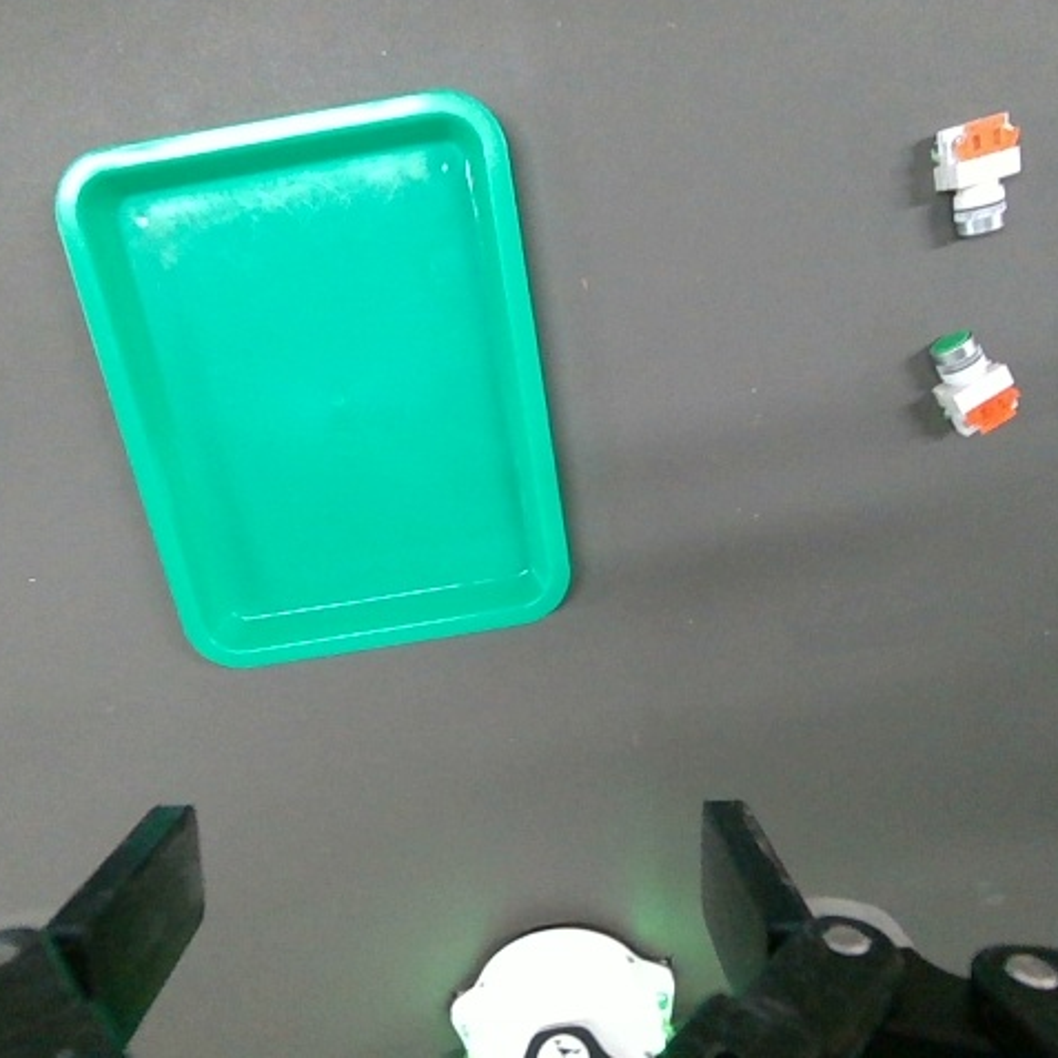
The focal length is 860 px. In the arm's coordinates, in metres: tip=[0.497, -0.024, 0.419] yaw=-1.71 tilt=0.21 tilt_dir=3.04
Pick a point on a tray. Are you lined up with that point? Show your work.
Tray: pixel (302, 282)
Going straight down, the gripper lands at: (486, 438)
Error right in the picture ≈ -0.113 m
Error up in the picture ≈ 0.102 m
Picture right, in the arm's axes = (cos(yaw), sin(yaw)) = (cos(-1.71), sin(-1.71)) = (-0.139, -0.990)
Picture up, in the arm's axes = (-sin(yaw), cos(yaw)) = (0.990, -0.139)
Move = error right × picture right + error up × picture up = -0.113 × (-0.139, -0.990) + 0.102 × (0.990, -0.139) = (0.117, 0.098) m
Goal = tip + move = (0.497, -0.024) + (0.117, 0.098) = (0.614, 0.074) m
Length of the move = √(0.117² + 0.098²) = 0.153 m
Lined up (within 0.02 m)? 0.153 ≥ 0.02, so no
